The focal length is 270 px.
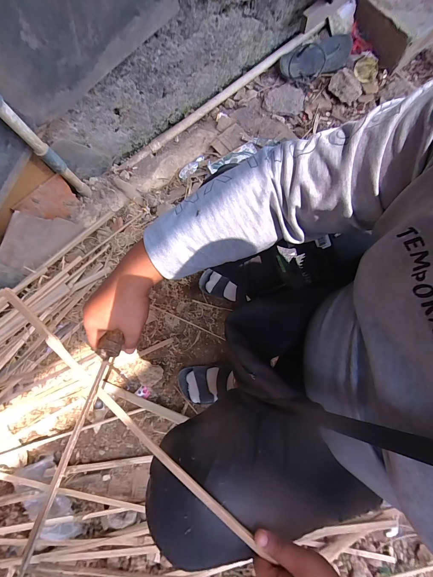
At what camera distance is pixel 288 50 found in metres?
0.909

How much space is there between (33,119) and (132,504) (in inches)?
36.43

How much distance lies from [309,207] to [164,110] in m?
0.719

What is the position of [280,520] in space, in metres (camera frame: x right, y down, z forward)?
(0.086, 0.310, 0.355)

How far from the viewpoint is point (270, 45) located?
0.884m

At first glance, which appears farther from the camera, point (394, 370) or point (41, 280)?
point (41, 280)

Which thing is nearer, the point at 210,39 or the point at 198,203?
the point at 198,203

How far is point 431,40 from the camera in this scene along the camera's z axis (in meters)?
0.942

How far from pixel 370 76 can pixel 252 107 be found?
0.447 meters

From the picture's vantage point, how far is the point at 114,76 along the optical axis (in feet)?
2.056

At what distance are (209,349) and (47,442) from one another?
0.493 m

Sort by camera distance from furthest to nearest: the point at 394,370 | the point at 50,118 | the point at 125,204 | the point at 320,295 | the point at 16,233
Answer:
the point at 125,204 → the point at 16,233 → the point at 50,118 → the point at 320,295 → the point at 394,370

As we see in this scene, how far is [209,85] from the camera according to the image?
0.832m

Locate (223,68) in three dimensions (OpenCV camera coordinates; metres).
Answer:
(0.023, -0.680, 0.822)

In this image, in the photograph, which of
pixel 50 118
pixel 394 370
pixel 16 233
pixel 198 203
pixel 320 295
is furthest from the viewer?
pixel 16 233

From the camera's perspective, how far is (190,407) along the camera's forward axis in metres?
0.743

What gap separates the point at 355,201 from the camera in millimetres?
267

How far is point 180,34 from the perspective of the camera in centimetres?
64.8

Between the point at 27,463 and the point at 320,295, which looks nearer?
the point at 320,295

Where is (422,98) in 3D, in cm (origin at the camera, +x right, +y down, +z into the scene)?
(17.2, -15.8, 22.1)

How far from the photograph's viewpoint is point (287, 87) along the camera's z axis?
0.898 m

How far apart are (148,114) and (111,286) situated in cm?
65.9

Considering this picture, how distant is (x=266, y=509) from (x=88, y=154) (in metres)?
0.885
